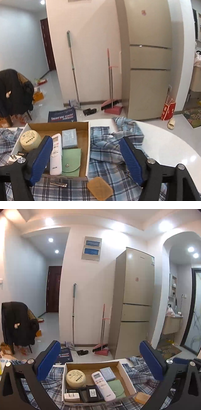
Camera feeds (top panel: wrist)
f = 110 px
Q1. How far is the white remote located at column 56, row 155 from me, looking through this camera (inches)?
A1. 11.7 inches

Q2. How far is the green pouch located at column 71, row 162 from me, looking through this camera (inches)?
A2. 11.4 inches

Q3. How far is the blue box located at column 69, row 139 from me, looking through this camera (inches)?
A3. 13.5 inches

Q4. How far is the round tin located at column 30, row 139 from me, looking through this camera (inches)?
A4. 12.6 inches

Q5. How far is the amber soap bar located at column 99, row 188 from me, looking through this camera (inches)?
A5. 8.5 inches

Q6. How far is the metal clip located at column 58, row 184 from me, looking through this camera (inches)?
A6. 9.6 inches

Q7. Let's figure out how wide the blue box located at column 69, row 139 is. Give it in inches.
A7. 1.8 inches

